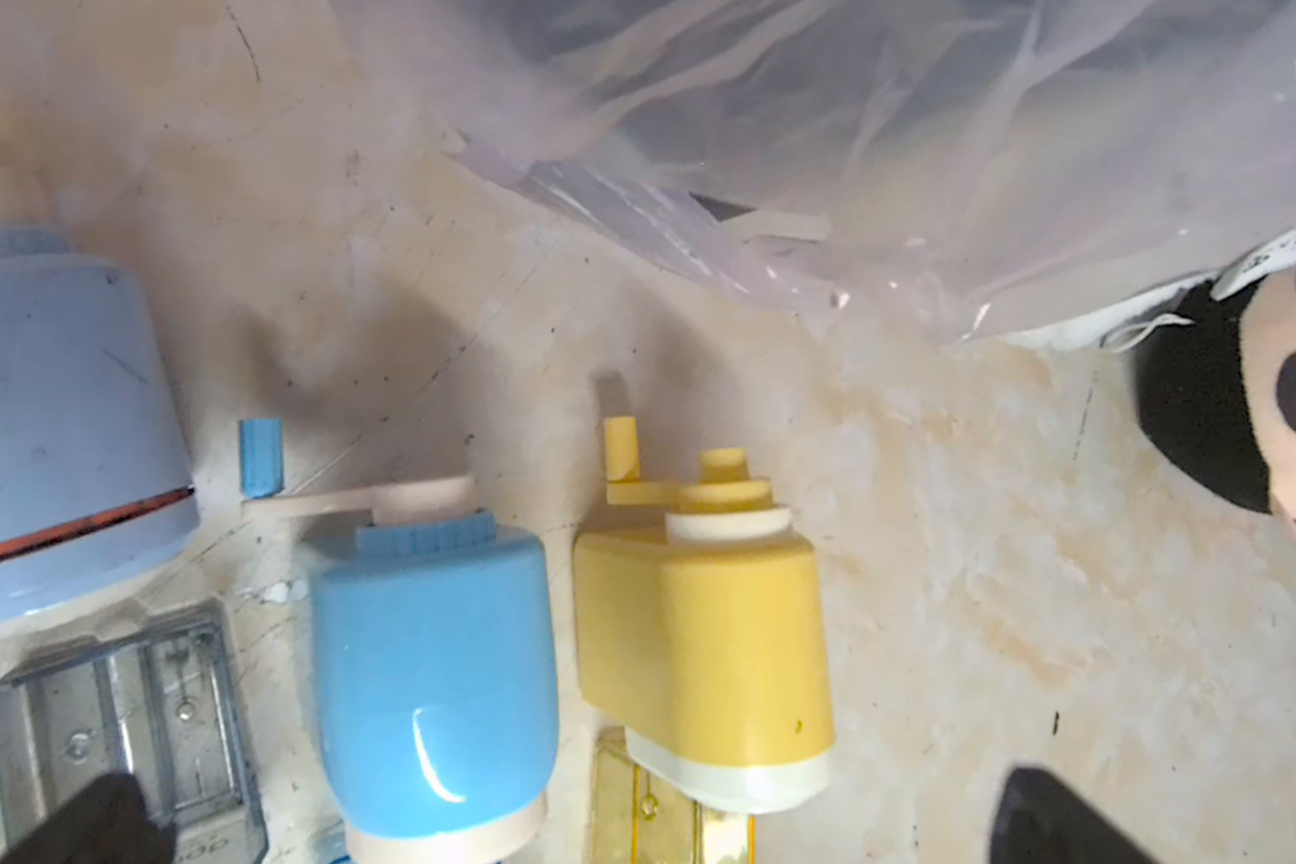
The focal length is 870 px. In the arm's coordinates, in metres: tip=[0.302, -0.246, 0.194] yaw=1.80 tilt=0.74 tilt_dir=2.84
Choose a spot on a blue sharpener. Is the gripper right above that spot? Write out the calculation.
Blue sharpener: pixel (431, 685)
Going straight down, the gripper lands at: (359, 642)
Error right in the picture ≈ 0.014 m
Error up in the picture ≈ -0.009 m
Picture right, in the arm's axes = (cos(yaw), sin(yaw)) = (cos(1.80), sin(1.80)) = (-0.227, 0.974)
Picture up, in the arm's axes = (-sin(yaw), cos(yaw)) = (-0.974, -0.227)
Move = error right × picture right + error up × picture up = 0.014 × (-0.227, 0.974) + (-0.009) × (-0.974, -0.227) = (0.006, 0.016) m
New position = tip + move = (0.302, -0.246) + (0.006, 0.016) = (0.308, -0.230) m
Distance to move = √(0.006² + 0.016²) = 0.017 m
Lined up (within 0.02 m)? 0.017 < 0.02, so yes
